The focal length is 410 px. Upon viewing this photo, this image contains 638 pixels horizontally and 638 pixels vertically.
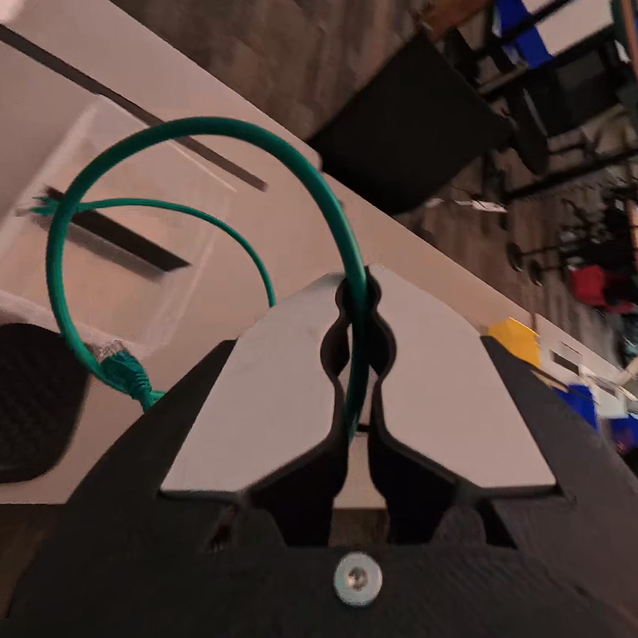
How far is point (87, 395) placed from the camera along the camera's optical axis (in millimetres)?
608

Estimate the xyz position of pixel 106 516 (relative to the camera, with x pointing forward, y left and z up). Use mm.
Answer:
(67, 31, -29)

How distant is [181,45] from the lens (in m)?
1.574

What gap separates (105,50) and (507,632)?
868 millimetres

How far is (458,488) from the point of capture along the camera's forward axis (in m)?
0.064

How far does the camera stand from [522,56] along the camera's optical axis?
1.925 metres

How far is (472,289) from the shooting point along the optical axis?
4.595 ft

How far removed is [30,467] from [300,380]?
594mm

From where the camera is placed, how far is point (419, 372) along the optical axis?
86 mm

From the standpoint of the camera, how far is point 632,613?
0.158 feet

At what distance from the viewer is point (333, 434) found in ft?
0.244

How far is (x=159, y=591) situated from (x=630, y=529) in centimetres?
6.4

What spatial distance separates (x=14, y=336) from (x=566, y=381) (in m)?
1.986

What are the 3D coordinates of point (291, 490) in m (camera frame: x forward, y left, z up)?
(0.071, 0.004, -0.028)

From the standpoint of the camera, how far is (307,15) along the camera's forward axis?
80.57 inches

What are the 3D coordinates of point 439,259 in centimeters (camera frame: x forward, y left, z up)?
(128.1, -40.5, 19.7)
